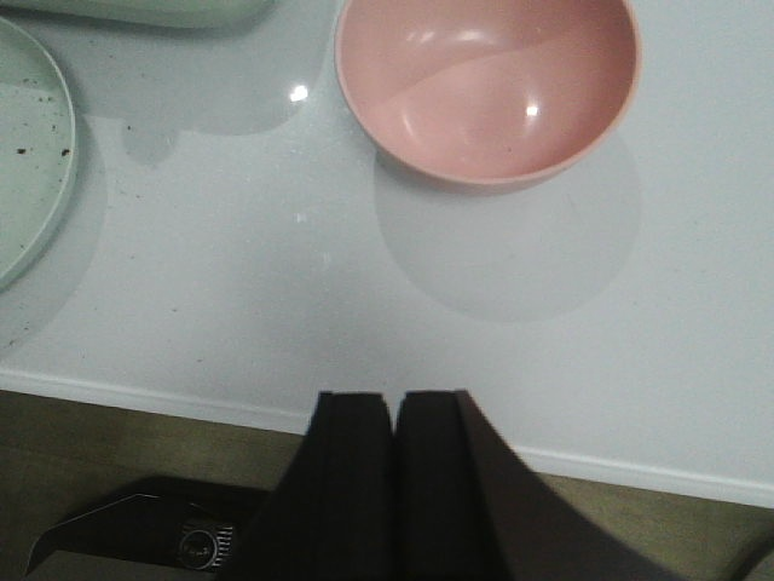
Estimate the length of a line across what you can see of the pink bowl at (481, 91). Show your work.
Real size ≈ 12.7 cm
Opposite edges: (344, 92), (633, 92)
Apparent size = 633 − 344 = 289 px
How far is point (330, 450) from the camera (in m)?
0.090
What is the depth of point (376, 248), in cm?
30.5
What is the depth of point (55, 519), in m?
1.028
